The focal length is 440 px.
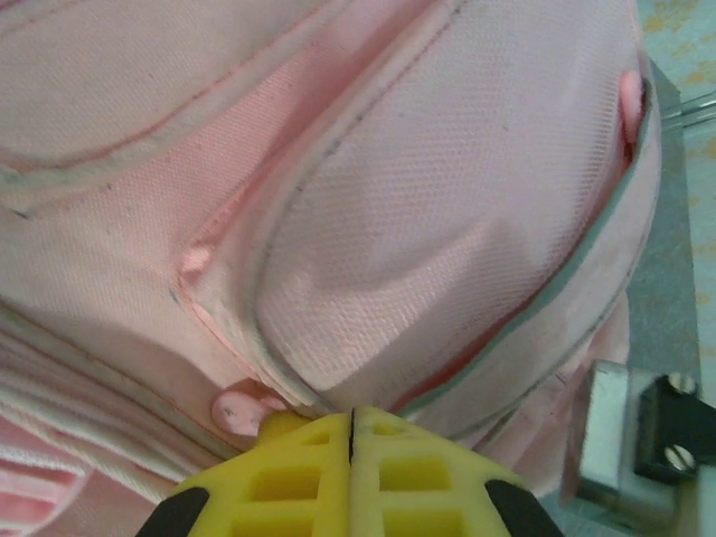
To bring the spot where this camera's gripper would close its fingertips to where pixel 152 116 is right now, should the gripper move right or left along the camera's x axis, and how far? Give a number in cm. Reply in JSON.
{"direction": "left", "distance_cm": 4.8}

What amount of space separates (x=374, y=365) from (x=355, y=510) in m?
0.06

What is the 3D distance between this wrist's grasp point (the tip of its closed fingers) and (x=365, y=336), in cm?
2.5

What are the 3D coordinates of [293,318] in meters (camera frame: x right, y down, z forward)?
(-0.014, 0.011, 0.104)

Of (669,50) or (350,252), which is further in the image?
(669,50)

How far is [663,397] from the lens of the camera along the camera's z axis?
0.374 ft

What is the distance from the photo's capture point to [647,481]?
11.5 cm

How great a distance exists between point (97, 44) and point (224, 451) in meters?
0.10

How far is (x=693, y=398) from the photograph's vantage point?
11.2 cm

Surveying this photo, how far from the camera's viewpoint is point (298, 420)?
4.27 inches

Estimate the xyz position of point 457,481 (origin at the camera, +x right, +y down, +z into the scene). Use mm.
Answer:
(15, 31, 64)

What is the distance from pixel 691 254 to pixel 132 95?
67.4cm

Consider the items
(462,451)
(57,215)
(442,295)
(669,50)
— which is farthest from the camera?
(669,50)

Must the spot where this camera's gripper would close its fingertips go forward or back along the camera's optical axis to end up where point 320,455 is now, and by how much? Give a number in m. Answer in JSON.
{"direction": "back", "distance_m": 0.022}

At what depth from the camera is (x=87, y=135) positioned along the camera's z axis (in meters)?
0.10

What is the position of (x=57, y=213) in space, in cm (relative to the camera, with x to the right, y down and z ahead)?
(-6.4, -1.2, 9.4)

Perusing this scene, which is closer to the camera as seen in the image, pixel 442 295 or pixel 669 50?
pixel 442 295

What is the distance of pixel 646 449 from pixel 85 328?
0.463ft

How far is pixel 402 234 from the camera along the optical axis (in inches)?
4.50

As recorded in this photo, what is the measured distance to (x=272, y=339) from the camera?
102mm

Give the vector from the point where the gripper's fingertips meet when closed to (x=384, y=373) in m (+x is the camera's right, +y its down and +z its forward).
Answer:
(0.007, -0.008, 0.021)

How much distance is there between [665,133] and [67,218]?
66.1 cm

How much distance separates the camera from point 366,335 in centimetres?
11.1

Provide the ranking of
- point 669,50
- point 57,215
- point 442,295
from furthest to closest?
point 669,50
point 442,295
point 57,215

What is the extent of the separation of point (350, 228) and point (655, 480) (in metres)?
0.10

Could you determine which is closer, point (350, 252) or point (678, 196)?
point (350, 252)

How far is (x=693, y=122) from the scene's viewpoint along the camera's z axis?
62.7cm
